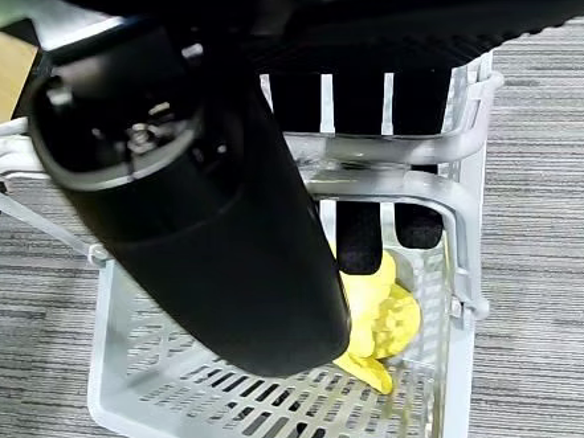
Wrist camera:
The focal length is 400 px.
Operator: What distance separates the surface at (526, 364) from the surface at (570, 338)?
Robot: Approximately 7.6 centimetres.
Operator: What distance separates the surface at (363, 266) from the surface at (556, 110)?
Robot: Approximately 73.4 centimetres.
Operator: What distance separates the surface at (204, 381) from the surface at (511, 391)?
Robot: Approximately 42.9 centimetres.
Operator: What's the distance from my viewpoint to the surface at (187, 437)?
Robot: It's roughly 31.0 centimetres from the lens.
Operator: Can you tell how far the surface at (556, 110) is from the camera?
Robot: 67.4 centimetres or so.
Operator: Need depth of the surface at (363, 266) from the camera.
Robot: It's 13.9 centimetres away.
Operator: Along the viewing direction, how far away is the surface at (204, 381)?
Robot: Somewhere near 37.0 centimetres.
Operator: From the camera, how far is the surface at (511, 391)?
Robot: It's about 54.4 centimetres away.
